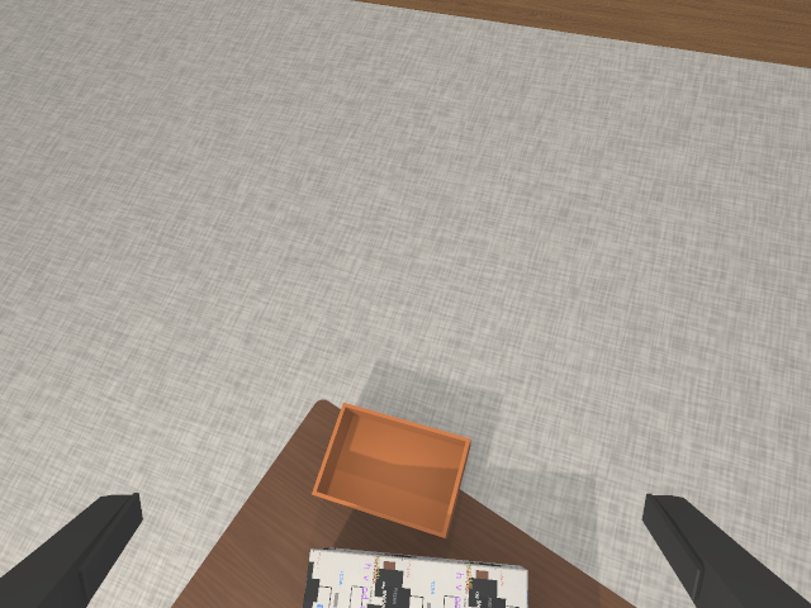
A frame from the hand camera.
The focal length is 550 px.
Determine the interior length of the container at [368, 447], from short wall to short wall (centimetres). 10.6 cm
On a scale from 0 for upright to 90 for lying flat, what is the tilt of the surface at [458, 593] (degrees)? 90 degrees
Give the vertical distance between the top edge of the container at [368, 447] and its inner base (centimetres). 3.5 cm
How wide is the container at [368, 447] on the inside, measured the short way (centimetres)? 7.2 cm
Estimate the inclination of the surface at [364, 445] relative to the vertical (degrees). 90 degrees
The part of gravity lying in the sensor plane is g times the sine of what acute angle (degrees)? 24 degrees
